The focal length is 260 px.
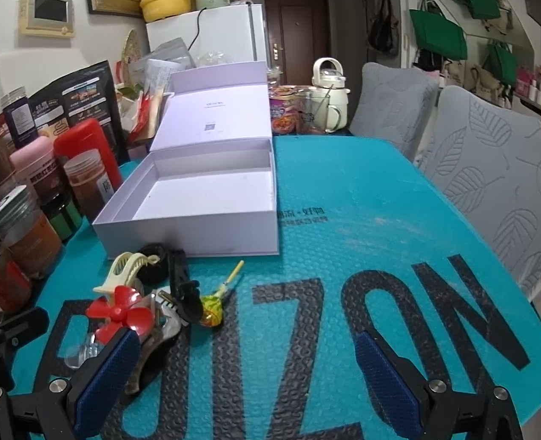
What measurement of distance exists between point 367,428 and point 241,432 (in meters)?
0.095

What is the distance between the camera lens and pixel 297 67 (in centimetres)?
347.5

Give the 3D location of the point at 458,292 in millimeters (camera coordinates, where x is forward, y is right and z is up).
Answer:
(233, 216, -72)

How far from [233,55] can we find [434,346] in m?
1.197

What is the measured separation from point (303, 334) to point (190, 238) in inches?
6.15

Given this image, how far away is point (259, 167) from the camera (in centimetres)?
46.4

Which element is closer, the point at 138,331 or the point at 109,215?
the point at 138,331

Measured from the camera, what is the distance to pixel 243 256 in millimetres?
290

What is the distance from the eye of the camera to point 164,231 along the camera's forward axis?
27.2cm

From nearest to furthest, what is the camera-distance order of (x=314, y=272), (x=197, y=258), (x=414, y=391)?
(x=414, y=391) → (x=314, y=272) → (x=197, y=258)

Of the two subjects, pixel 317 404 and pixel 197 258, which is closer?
pixel 317 404

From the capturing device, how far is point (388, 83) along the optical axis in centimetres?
80.9

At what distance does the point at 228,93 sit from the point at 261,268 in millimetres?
428

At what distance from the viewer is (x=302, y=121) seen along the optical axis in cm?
58.1

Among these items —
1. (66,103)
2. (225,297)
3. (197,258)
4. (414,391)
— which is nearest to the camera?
(414,391)

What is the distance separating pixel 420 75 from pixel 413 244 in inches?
28.82

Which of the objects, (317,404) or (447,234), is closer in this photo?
(317,404)

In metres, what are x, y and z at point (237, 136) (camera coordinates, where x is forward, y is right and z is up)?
(0.438, -0.056, 0.147)

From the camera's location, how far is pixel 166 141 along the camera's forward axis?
446 mm

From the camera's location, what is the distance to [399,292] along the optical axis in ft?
0.789

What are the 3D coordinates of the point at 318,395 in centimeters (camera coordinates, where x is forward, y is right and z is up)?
(16.5, 4.0, -13.2)

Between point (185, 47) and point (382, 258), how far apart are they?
735 millimetres

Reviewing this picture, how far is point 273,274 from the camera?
268 mm
